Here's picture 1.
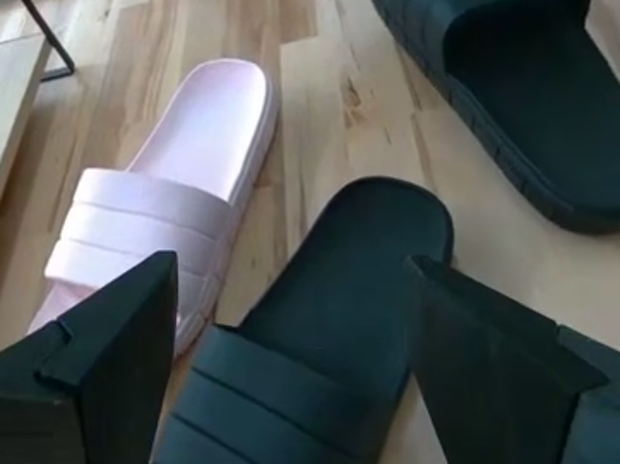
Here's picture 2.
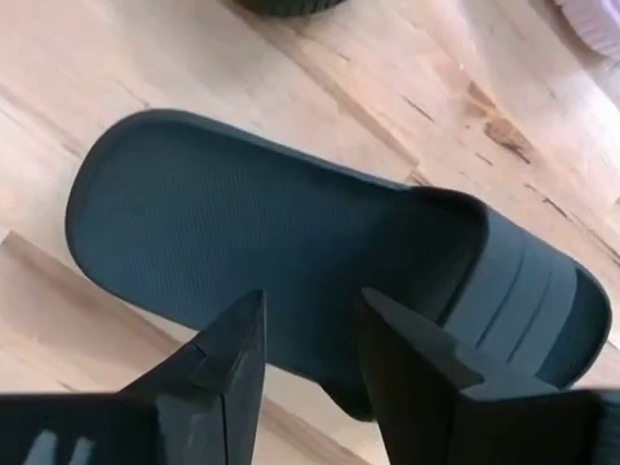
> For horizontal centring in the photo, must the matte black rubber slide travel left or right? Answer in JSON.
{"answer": "right"}
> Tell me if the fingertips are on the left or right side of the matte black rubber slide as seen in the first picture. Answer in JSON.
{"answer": "left"}
